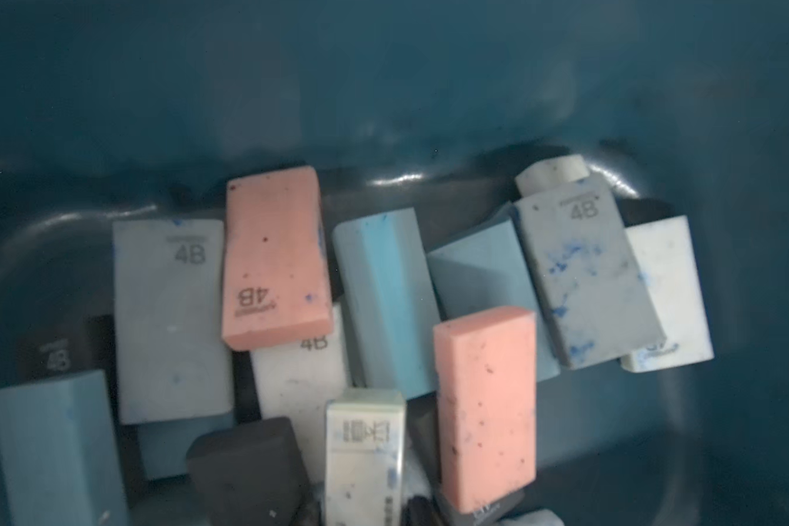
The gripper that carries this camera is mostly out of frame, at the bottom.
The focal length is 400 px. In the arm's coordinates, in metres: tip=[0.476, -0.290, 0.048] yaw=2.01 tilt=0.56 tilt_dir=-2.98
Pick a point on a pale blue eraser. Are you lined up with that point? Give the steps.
Pale blue eraser: pixel (477, 268)
Spot straight below the gripper: (366, 511)
Gap right in the picture ≈ 0.030 m
Gap up in the picture ≈ 0.055 m
Picture right, in the arm's axes = (cos(yaw), sin(yaw)) = (cos(2.01), sin(2.01)) = (-0.425, 0.905)
Picture up, in the arm's axes = (-sin(yaw), cos(yaw)) = (-0.905, -0.425)
Move = gap right * picture right + gap up * picture up = 0.030 * (-0.425, 0.905) + 0.055 * (-0.905, -0.425) = (-0.063, 0.004) m
Target = tip + move = (0.476, -0.290) + (-0.063, 0.004) = (0.413, -0.286) m
Distance to move = sqrt((-0.063)^2 + 0.004^2) = 0.063 m
Lined up (within 0.02 m)? 0.063 >= 0.02, so no
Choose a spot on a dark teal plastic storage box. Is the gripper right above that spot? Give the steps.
Dark teal plastic storage box: pixel (39, 96)
Spot straight below the gripper: (366, 511)
Gap right in the picture ≈ -0.061 m
Gap up in the picture ≈ 0.079 m
Picture right, in the arm's axes = (cos(yaw), sin(yaw)) = (cos(2.01), sin(2.01)) = (-0.425, 0.905)
Picture up, in the arm's axes = (-sin(yaw), cos(yaw)) = (-0.905, -0.425)
Move = gap right * picture right + gap up * picture up = -0.061 * (-0.425, 0.905) + 0.079 * (-0.905, -0.425) = (-0.046, -0.089) m
Target = tip + move = (0.476, -0.290) + (-0.046, -0.089) = (0.430, -0.379) m
Distance to move = sqrt((-0.046)^2 + (-0.089)^2) = 0.100 m
Lined up (within 0.02 m)? 0.100 >= 0.02, so no
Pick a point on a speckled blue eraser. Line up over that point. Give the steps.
Speckled blue eraser: pixel (54, 434)
Spot straight below the gripper: (366, 511)
Gap right in the picture ≈ -0.066 m
Gap up in the picture ≈ 0.021 m
Picture right, in the arm's axes = (cos(yaw), sin(yaw)) = (cos(2.01), sin(2.01)) = (-0.425, 0.905)
Picture up, in the arm's axes = (-sin(yaw), cos(yaw)) = (-0.905, -0.425)
Move = gap right * picture right + gap up * picture up = -0.066 * (-0.425, 0.905) + 0.021 * (-0.905, -0.425) = (0.009, -0.069) m
Target = tip + move = (0.476, -0.290) + (0.009, -0.069) = (0.485, -0.359) m
Distance to move = sqrt(0.009^2 + (-0.069)^2) = 0.070 m
Lined up before the move (within 0.02 m)? 0.070 >= 0.02, so no
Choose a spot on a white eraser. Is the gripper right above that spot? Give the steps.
White eraser: pixel (662, 241)
Spot straight below the gripper: (366, 511)
Gap right in the picture ≈ 0.097 m
Gap up in the picture ≈ 0.066 m
Picture right, in the arm's axes = (cos(yaw), sin(yaw)) = (cos(2.01), sin(2.01)) = (-0.425, 0.905)
Picture up, in the arm's axes = (-sin(yaw), cos(yaw)) = (-0.905, -0.425)
Move = gap right * picture right + gap up * picture up = 0.097 * (-0.425, 0.905) + 0.066 * (-0.905, -0.425) = (-0.101, 0.060) m
Target = tip + move = (0.476, -0.290) + (-0.101, 0.060) = (0.375, -0.230) m
Distance to move = sqrt((-0.101)^2 + 0.060^2) = 0.117 m
Lined up (within 0.02 m)? 0.117 >= 0.02, so no
